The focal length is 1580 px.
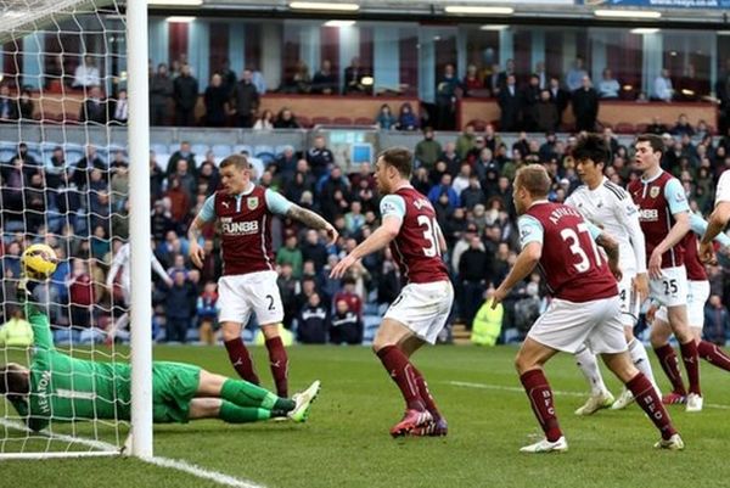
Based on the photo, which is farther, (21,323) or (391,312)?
(21,323)

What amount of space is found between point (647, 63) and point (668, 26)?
1.09 m

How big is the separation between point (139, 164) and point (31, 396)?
2.03m

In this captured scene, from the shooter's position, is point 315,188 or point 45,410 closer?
point 45,410

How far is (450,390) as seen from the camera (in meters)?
17.2

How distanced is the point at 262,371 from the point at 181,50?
18506mm

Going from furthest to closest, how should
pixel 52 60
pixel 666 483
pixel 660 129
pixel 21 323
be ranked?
pixel 660 129 → pixel 52 60 → pixel 21 323 → pixel 666 483

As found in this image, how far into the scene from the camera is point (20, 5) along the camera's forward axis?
12570mm

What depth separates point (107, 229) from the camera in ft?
90.6

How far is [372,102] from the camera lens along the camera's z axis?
1515 inches

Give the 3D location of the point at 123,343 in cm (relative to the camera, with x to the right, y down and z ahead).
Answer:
(-409, 169, 2680)

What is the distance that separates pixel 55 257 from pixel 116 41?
741cm

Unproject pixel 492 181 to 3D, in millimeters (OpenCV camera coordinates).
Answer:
(2603, -1270, 32406)

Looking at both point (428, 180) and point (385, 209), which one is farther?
point (428, 180)

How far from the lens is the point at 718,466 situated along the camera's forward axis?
9.92 m

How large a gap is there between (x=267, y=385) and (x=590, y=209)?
4.98m

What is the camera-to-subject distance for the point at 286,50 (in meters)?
38.8

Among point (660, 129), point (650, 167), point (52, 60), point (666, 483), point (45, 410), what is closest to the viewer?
point (666, 483)

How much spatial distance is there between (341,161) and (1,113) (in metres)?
8.47

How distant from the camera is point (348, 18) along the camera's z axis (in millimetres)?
38969

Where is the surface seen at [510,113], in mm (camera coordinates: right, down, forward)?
(3382, -3028, 36812)

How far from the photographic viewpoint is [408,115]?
3644 centimetres

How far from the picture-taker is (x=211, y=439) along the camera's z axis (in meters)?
11.6
